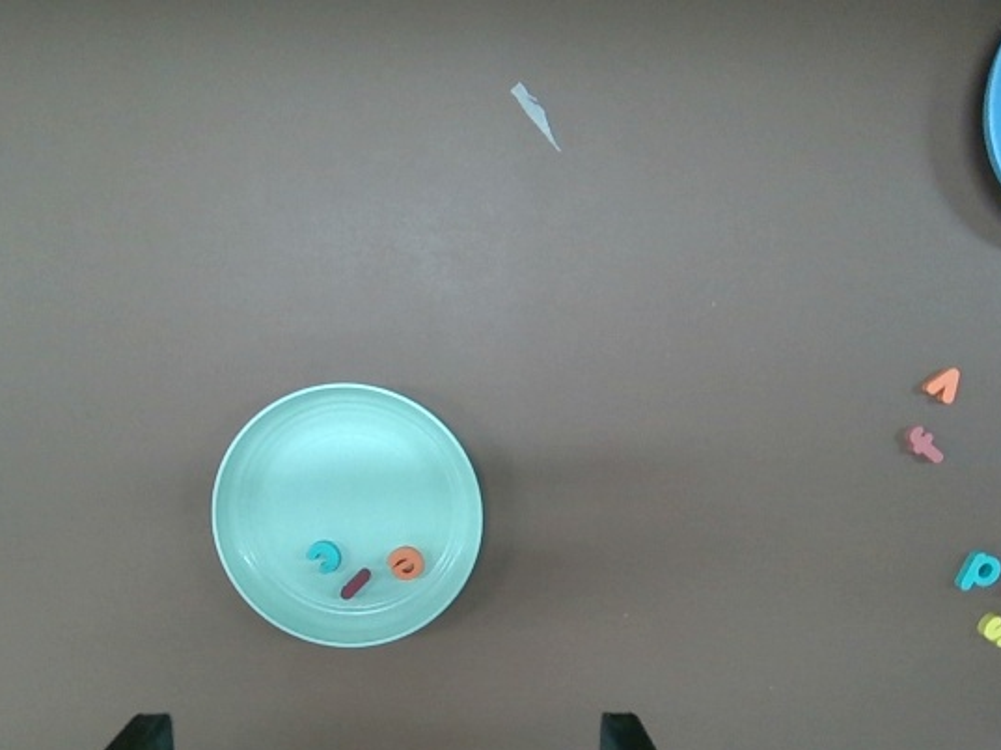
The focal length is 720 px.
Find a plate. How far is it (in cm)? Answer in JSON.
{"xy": [347, 465], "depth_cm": 54.1}
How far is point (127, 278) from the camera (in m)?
0.525
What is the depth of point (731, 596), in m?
0.561
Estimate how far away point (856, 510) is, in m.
0.549
